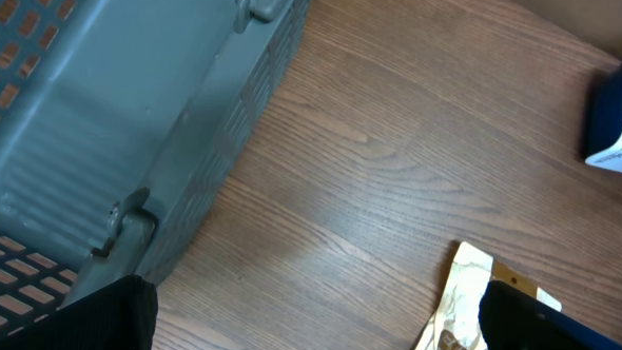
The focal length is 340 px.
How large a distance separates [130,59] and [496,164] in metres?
0.462

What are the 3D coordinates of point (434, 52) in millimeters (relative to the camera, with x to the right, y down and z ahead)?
(158, -156, 432)

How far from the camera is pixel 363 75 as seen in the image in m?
0.424

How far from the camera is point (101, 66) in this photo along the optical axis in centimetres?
40.2

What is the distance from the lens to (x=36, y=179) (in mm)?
382

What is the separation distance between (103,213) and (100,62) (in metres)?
0.177

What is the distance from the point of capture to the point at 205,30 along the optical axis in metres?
0.412

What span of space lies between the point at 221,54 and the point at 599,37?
491mm

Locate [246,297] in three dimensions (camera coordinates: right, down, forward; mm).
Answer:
(-74, 142, 395)

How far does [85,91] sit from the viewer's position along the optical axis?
0.398 m

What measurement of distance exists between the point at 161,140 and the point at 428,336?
0.385 meters

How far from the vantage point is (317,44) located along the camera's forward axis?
425 millimetres

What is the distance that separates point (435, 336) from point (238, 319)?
22.8 cm

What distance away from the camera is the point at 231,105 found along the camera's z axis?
0.739 ft

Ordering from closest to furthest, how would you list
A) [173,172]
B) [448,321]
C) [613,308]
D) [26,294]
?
[173,172], [26,294], [448,321], [613,308]

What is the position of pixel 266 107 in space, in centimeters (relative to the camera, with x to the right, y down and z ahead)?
(-5.4, -8.2, 41.5)

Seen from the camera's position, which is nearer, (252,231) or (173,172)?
(173,172)

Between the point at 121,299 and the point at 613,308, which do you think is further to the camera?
the point at 613,308

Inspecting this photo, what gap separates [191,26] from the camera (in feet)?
1.350

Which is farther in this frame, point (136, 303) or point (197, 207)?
point (197, 207)

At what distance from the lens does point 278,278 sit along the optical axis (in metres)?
0.398

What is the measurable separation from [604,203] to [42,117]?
68.7cm

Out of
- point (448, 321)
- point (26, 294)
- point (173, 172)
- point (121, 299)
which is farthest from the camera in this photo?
point (448, 321)
